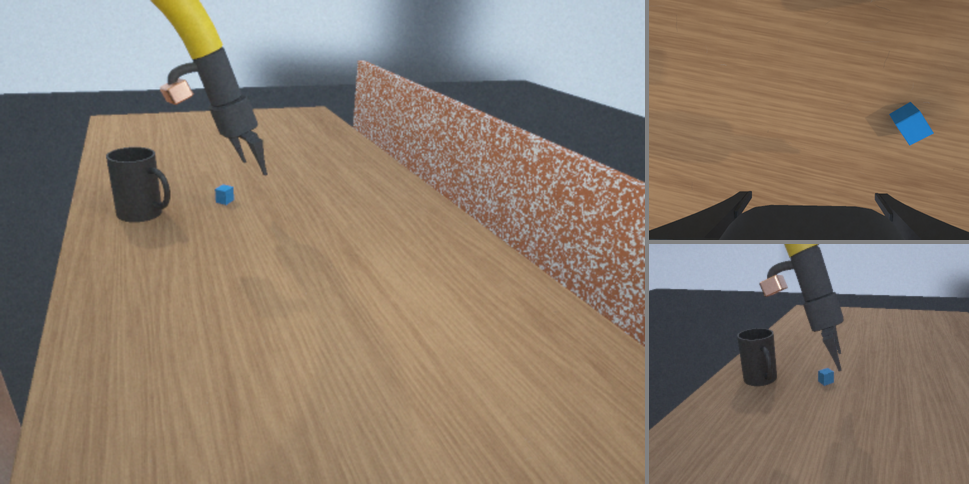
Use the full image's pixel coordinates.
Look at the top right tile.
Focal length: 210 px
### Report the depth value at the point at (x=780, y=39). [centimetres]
Approximately 19.0 centimetres

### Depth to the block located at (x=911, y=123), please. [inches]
Approximately 6.9 inches

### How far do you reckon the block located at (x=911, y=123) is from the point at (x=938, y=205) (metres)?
Approximately 0.125 metres

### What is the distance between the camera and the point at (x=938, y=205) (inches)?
Approximately 9.2 inches

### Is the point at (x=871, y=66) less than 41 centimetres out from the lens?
Yep

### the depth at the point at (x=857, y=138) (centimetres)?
Approximately 21.7 centimetres

